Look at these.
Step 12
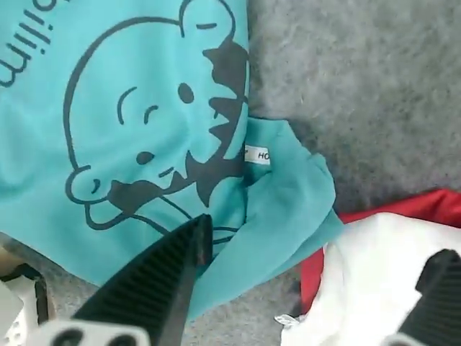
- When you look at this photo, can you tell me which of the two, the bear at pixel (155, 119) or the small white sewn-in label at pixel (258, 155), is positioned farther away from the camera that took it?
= small white sewn-in label
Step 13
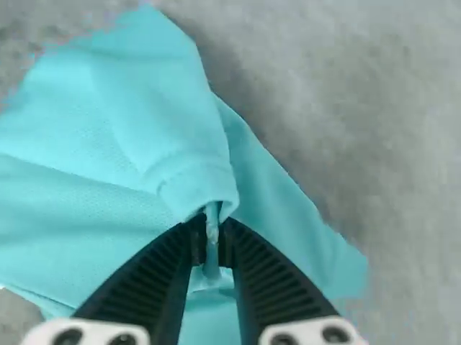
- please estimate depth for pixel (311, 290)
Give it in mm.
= 89
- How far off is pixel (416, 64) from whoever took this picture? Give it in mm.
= 230
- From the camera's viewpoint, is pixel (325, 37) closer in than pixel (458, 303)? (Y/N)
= Y
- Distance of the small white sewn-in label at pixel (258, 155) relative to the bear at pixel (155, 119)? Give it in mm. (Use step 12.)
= 64
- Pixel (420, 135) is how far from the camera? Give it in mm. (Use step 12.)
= 208
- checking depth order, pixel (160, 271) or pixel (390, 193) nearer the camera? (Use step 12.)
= pixel (160, 271)
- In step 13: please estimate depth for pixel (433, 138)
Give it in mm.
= 244
